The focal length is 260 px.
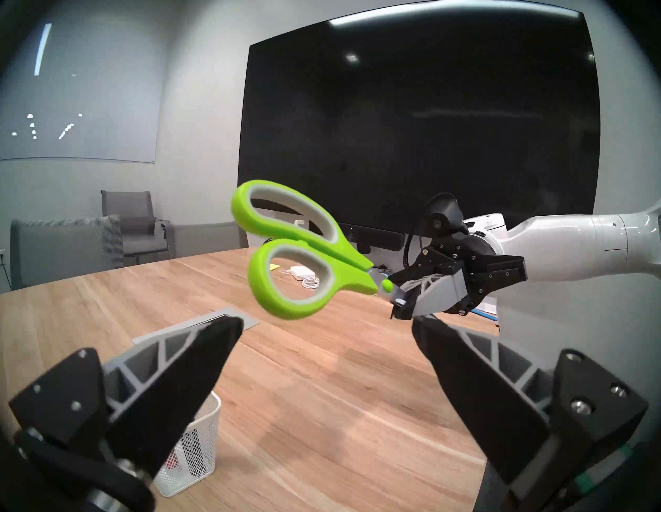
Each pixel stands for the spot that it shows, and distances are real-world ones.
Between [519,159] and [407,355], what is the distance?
76.9 cm

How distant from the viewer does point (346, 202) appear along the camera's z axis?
114.3 centimetres

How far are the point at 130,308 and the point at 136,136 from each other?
2302 millimetres

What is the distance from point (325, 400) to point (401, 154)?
920mm

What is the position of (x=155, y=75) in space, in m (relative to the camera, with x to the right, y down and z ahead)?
(-1.659, -1.714, 2.006)

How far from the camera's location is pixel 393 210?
1.039 m

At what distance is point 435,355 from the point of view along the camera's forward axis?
0.303 feet

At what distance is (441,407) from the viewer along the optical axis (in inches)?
15.65

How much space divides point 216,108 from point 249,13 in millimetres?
713

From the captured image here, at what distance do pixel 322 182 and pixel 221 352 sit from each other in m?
1.166

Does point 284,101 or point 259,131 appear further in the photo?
point 259,131

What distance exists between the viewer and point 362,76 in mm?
1020

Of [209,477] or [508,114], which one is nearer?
[209,477]

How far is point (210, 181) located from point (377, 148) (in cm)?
134.6

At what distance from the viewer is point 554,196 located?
746 millimetres

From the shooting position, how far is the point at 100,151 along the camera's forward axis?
180.3 centimetres

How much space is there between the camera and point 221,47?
161.4 centimetres

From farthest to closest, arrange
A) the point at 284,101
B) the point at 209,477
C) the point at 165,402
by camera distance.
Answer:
the point at 284,101 > the point at 209,477 > the point at 165,402

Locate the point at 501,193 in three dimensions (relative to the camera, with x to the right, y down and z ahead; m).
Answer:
(0.598, -0.220, 0.833)

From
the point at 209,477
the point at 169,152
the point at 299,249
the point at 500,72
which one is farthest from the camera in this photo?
the point at 169,152

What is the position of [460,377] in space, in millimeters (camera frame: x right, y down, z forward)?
(42, 39, 77)

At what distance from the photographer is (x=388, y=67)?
959 mm

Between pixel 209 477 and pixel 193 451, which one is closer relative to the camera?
pixel 193 451
